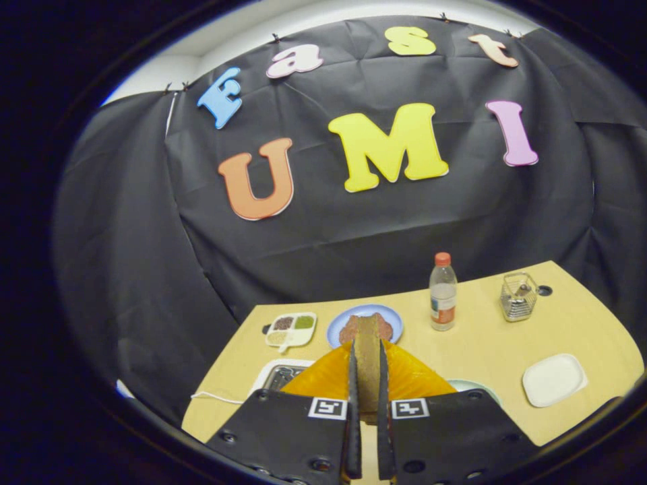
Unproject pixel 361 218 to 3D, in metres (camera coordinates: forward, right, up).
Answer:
(0.745, 0.131, 0.096)

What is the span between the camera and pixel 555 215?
1.610ft

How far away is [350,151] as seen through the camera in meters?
0.679

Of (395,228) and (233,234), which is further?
(233,234)

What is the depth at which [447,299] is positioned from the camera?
0.397 meters

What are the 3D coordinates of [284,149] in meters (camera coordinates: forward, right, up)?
(0.729, -0.161, 0.390)

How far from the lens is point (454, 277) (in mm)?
392

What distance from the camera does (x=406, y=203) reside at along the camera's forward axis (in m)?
0.690

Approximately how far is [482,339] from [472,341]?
0.080 feet

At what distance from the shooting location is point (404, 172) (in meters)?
0.659

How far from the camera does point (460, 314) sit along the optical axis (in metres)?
0.461

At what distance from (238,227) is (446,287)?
30.62 inches

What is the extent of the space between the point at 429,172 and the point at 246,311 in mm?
1034

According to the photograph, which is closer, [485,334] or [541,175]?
[485,334]

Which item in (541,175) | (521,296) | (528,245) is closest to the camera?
(521,296)

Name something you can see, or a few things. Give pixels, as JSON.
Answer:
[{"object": "bread slice", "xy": [367, 357]}]

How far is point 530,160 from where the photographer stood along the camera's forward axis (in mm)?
462

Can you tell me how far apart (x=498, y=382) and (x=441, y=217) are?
2.030 ft
